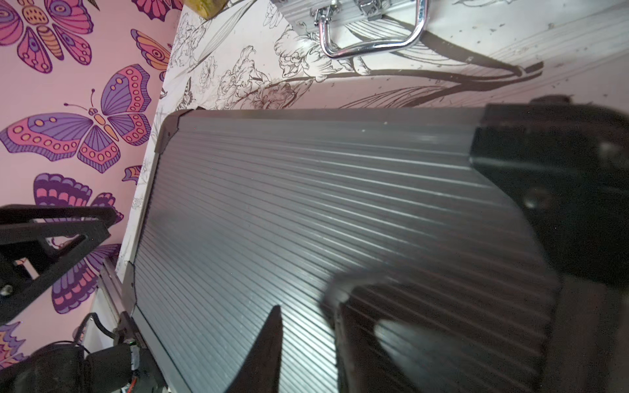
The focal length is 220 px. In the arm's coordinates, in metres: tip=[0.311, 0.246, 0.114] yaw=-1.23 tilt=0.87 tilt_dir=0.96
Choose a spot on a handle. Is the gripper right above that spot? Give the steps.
Handle: pixel (378, 45)
Spot straight below the gripper: (320, 313)
Gap right in the picture ≈ 0.011 m
Gap up in the picture ≈ 0.199 m
Picture right, in the arm's axes = (cos(yaw), sin(yaw)) = (cos(-1.23), sin(-1.23)) = (0.334, -0.942)
Picture up, in the arm's axes = (-sin(yaw), cos(yaw)) = (0.942, 0.334)
Move = gap right · picture right + gap up · picture up = 0.011 · (0.334, -0.942) + 0.199 · (0.942, 0.334) = (0.191, 0.056) m
Target = tip + move = (0.311, 0.246) + (0.191, 0.056) = (0.502, 0.302) m
Length of the move = √(0.191² + 0.056²) = 0.199 m
Lined up (within 0.02 m)? 0.199 ≥ 0.02, so no
